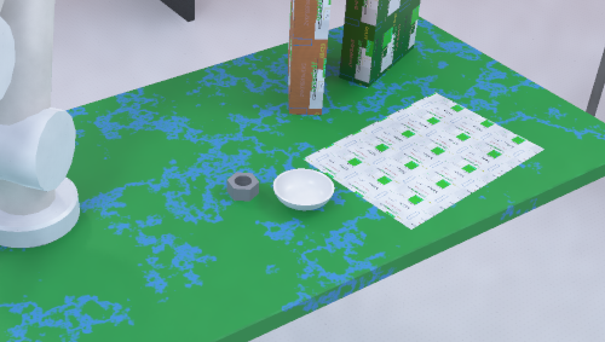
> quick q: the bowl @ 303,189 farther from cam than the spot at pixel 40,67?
Yes
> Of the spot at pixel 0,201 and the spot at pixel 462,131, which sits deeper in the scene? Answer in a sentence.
The farther one is the spot at pixel 462,131.
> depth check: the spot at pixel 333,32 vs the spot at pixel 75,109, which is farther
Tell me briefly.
Farther: the spot at pixel 333,32
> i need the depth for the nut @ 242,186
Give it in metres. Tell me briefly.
1.24 m, roughly.
